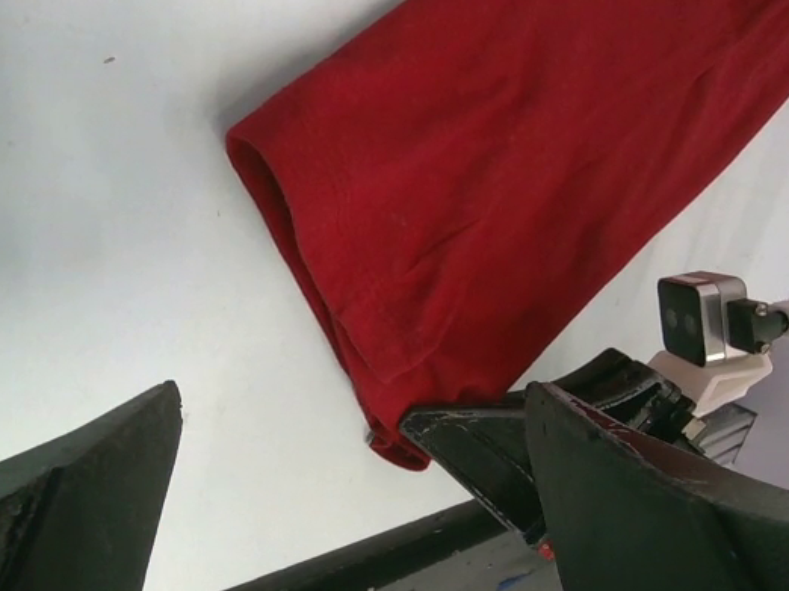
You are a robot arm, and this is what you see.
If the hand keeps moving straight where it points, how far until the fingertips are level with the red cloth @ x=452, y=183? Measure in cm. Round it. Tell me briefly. 13 cm or so.
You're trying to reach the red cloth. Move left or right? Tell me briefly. Right, judging by the image.
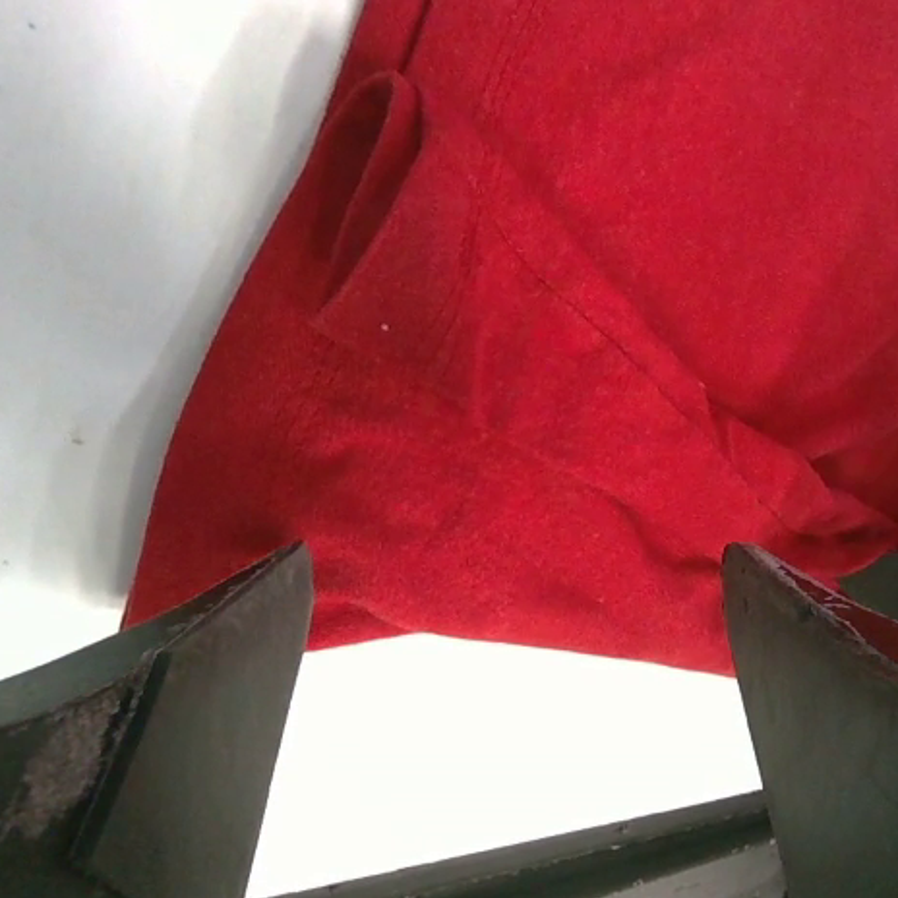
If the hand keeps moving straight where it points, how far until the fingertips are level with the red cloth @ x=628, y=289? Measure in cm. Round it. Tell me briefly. 8 cm or so.
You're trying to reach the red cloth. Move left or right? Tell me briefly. Right, judging by the image.
